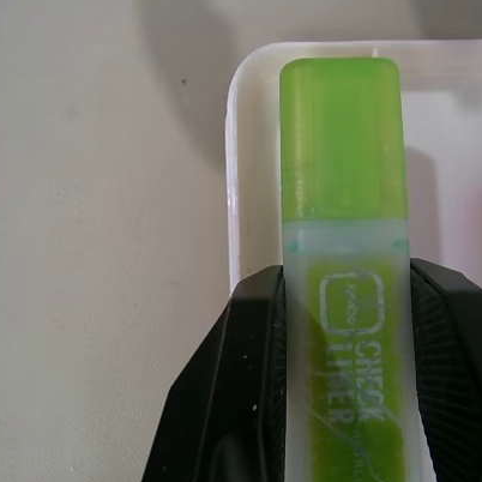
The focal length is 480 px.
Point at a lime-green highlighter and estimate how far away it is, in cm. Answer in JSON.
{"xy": [353, 457], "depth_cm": 8.4}
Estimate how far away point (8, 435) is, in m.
0.122
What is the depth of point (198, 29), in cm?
14.1
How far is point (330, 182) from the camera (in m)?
0.092
